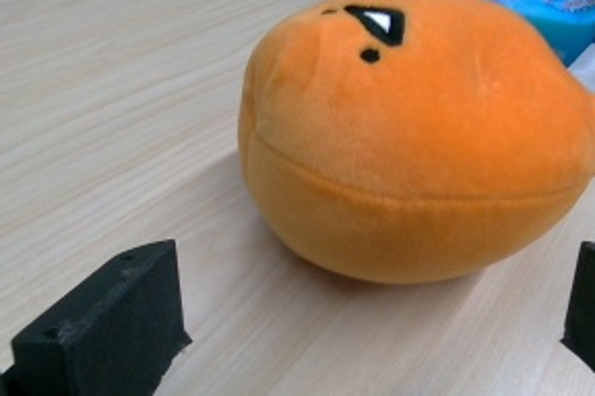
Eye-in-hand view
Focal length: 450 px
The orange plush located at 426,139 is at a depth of 13 cm.
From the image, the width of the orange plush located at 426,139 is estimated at 11 cm.
